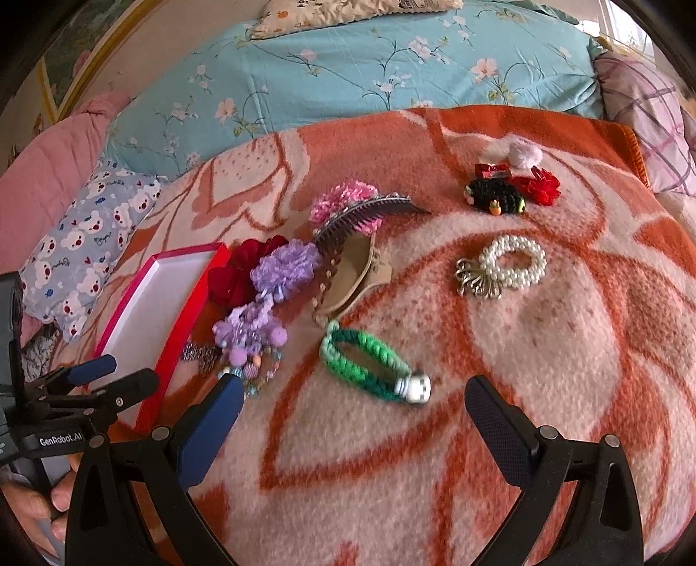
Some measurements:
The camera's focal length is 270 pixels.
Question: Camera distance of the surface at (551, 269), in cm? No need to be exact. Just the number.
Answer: 19

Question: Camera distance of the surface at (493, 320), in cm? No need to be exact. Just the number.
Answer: 18

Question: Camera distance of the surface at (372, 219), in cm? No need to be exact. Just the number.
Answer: 28

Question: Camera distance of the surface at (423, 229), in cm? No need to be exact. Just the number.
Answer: 27

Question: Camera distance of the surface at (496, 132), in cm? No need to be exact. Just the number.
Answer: 37

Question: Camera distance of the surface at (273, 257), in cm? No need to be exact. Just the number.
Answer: 28

